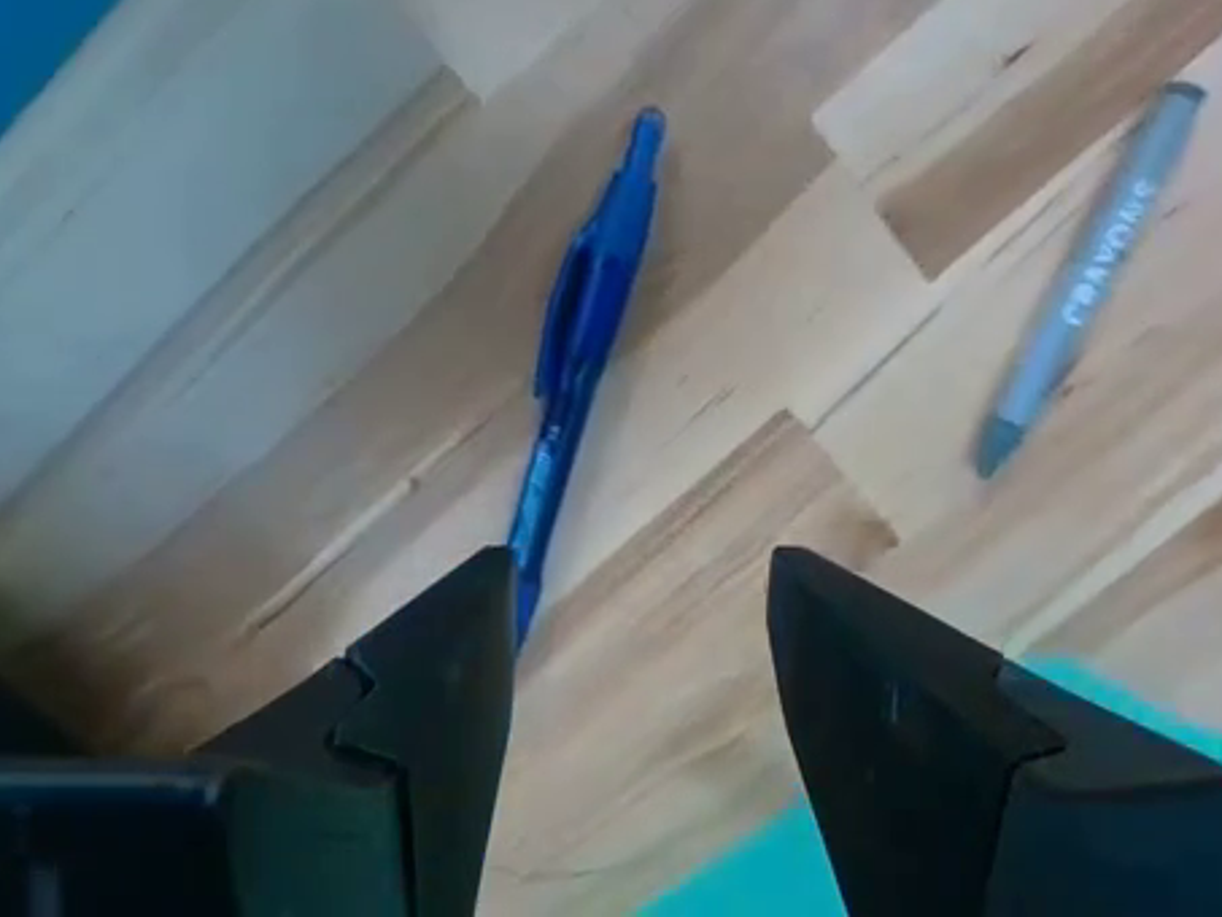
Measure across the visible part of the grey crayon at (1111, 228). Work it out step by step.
Real size ≈ 9.1 cm
Opposite edges: (984, 479), (1186, 82)
Apparent size = sqrt((1186 - 984)^2 + (479 - 82)^2) = 445 px
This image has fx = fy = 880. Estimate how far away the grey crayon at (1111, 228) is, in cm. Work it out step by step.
Depth = focal length * real size / apparent size = 880 * 9.1 / 445 = 18.0 cm
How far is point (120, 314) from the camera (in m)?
0.18
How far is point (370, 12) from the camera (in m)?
0.17
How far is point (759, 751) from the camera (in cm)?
21.0
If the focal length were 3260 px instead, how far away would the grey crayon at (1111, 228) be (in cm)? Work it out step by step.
Depth = focal length * real size / apparent size = 3260 * 9.1 / 445 = 66.7 cm
